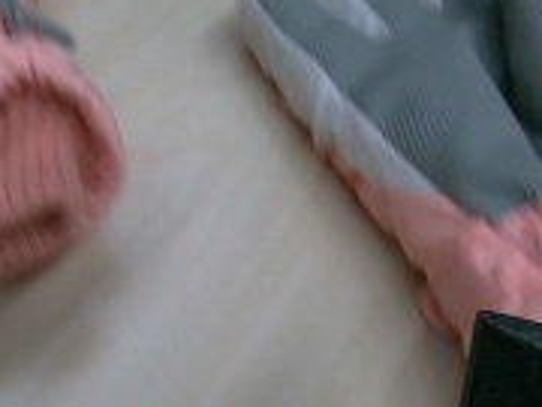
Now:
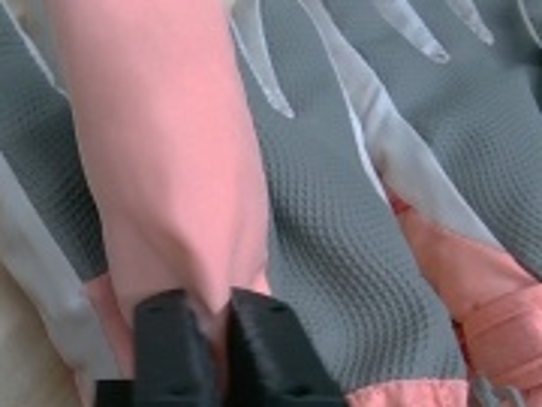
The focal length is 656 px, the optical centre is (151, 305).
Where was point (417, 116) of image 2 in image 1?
[357, 91]
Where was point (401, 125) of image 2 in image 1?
[343, 104]
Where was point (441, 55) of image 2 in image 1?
[381, 29]
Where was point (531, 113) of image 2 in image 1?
[475, 60]
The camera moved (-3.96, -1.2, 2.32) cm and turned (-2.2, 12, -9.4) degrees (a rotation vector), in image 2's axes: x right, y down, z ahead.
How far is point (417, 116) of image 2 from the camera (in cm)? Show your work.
Match in image 1: (357, 91)
Lens distortion: small
Without the rotation = (357, 91) rotated by (2.2, -12, 9.4) degrees = (248, 98)
Shift in x = 248 - 417 = -169 px
Pixels from centre = 248 - 151 = 97 px
Depth = (focal length * move right - pixels from centre * move ahead) / shift = (656 * (-3.96) - 97 * 2.32) / (-169) = (-2597.76 - 225.04) / (-169) = -2822.8 / (-169) = 16.7 cm
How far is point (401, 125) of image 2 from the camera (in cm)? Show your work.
Match in image 1: (343, 104)
Lens distortion: small
Without the rotation = (343, 104) rotated by (2.2, -12, 9.4) degrees = (233, 108)
Shift in x = 233 - 401 = -168 px
Pixels from centre = 233 - 151 = 82 px
Depth = (focal length * move right - pixels from centre * move ahead) / shift = (656 * (-3.96) - 82 * 2.32) / (-168) = (-2597.76 - 190.24) / (-168) = -2788 / (-168) = 16.6 cm
